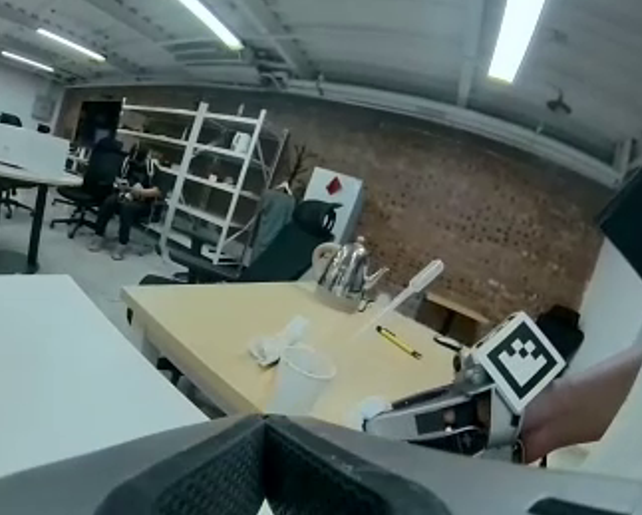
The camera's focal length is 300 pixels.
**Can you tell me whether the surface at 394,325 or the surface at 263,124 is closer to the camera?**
the surface at 394,325

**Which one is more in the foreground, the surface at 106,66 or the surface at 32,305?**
the surface at 32,305

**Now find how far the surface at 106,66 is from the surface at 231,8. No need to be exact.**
10 ft

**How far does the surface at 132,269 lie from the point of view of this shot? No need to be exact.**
8 ft

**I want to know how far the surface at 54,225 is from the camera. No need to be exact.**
8 ft

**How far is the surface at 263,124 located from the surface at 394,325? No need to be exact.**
11 ft

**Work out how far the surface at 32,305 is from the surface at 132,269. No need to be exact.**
8 ft

